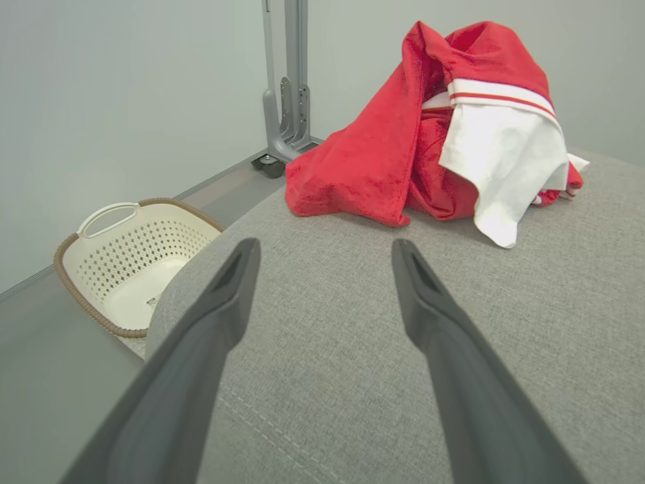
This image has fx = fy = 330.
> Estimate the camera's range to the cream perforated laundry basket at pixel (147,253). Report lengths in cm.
around 67.2 centimetres
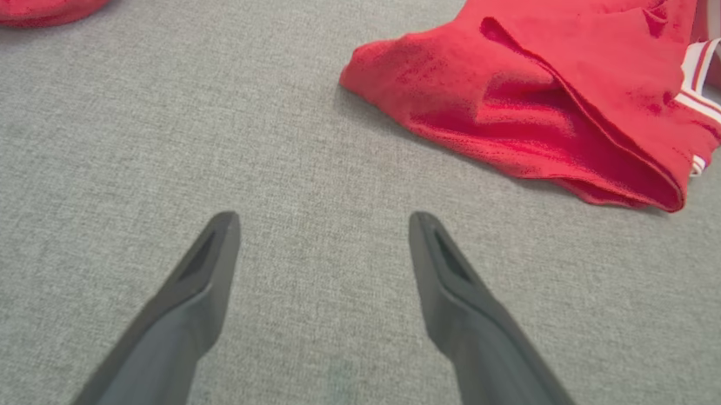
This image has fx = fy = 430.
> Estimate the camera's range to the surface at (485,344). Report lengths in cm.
around 7.8 centimetres
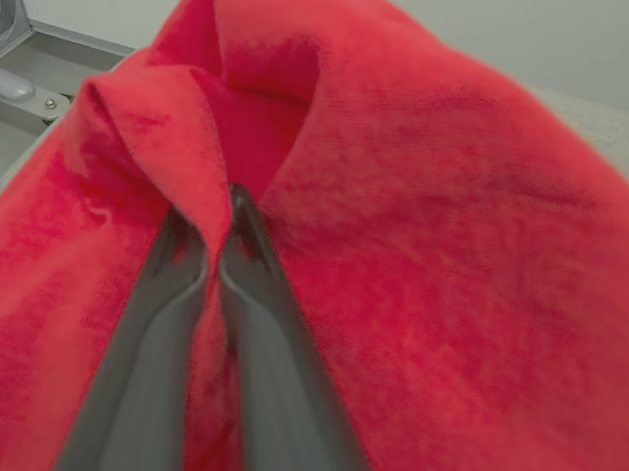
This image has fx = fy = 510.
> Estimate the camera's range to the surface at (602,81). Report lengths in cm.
around 52.3 centimetres
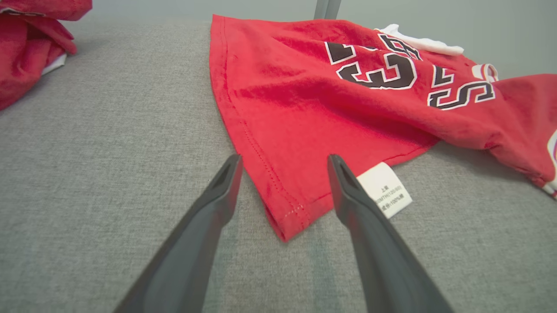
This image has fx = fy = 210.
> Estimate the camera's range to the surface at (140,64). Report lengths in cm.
around 19.9 centimetres
